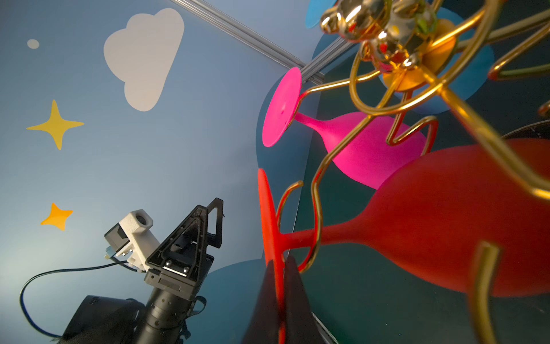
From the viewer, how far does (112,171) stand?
518mm

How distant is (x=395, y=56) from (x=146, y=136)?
2.070 feet

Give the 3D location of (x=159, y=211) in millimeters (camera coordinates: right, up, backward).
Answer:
(-341, -145, -561)

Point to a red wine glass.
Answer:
(446,214)

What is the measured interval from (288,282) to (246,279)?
0.684 meters

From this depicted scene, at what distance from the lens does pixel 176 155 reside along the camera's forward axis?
1.918ft

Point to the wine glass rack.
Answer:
(387, 29)

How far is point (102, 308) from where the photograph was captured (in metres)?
0.228

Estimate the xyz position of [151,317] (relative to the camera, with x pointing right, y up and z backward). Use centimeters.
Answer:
(-14.8, -17.7, -22.9)

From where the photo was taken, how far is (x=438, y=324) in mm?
274

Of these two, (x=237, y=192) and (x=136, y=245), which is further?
(x=237, y=192)

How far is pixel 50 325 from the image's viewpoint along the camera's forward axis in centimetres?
45.9

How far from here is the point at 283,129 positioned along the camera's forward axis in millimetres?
170

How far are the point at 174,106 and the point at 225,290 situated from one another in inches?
22.39

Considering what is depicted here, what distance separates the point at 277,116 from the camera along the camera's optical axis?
0.634 feet

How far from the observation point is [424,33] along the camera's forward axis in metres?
0.088

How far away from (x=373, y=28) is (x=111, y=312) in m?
0.359

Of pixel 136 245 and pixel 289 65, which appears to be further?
pixel 289 65
